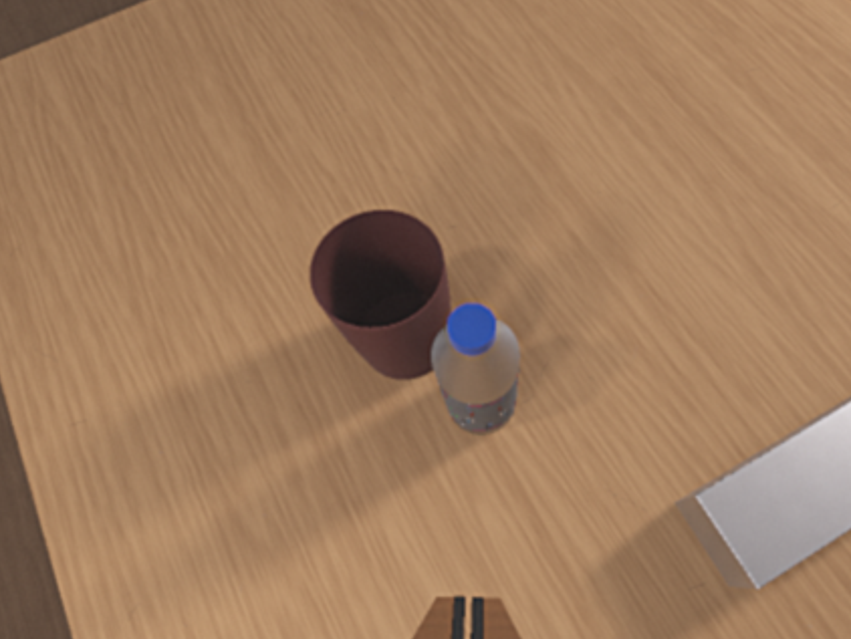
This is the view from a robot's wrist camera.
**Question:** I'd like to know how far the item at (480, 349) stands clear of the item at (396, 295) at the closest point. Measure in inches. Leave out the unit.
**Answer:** 0.6

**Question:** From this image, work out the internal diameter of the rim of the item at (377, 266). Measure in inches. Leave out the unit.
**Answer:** 3.8

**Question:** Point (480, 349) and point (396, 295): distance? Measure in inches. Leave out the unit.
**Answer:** 8.5

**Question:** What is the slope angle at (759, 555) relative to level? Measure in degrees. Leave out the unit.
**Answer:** 0

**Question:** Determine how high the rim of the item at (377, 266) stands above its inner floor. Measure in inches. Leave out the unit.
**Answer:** 5.0

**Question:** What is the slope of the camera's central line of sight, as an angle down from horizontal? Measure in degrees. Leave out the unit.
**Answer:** 65

